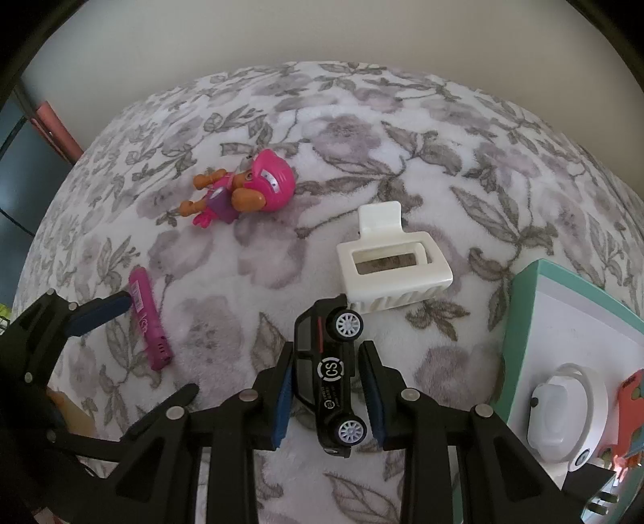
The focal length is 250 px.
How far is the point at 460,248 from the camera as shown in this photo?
0.137m

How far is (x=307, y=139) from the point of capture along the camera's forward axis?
0.599ft

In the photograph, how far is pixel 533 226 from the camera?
0.135m

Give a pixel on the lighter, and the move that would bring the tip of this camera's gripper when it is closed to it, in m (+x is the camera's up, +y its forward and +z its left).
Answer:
[147, 319], offset (0.013, 0.006, 0.123)

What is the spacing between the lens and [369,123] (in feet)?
0.599

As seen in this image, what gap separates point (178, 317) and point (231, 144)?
16.3 centimetres

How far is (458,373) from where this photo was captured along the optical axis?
0.114m

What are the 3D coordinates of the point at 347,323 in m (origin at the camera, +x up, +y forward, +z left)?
(-0.016, 0.099, -0.008)

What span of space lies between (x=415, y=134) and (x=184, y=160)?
0.223m

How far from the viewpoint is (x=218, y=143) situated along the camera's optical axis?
20.1 cm

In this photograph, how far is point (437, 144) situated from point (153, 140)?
35.1cm

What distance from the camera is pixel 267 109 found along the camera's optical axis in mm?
213

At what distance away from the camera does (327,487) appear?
0.100m

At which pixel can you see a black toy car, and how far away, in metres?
[326, 371], 0.094 metres

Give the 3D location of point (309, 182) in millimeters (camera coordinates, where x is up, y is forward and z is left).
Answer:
(72, 166, 12)

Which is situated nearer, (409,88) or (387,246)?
(387,246)

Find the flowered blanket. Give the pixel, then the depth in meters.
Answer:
(242, 282), 0.146 meters

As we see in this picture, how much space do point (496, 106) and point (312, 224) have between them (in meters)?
0.284

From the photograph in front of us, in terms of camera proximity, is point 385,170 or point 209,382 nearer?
point 209,382

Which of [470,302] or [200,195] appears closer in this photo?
[470,302]

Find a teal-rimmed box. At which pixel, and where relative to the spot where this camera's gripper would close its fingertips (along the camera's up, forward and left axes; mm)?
[519,323], offset (16, -30, -99)
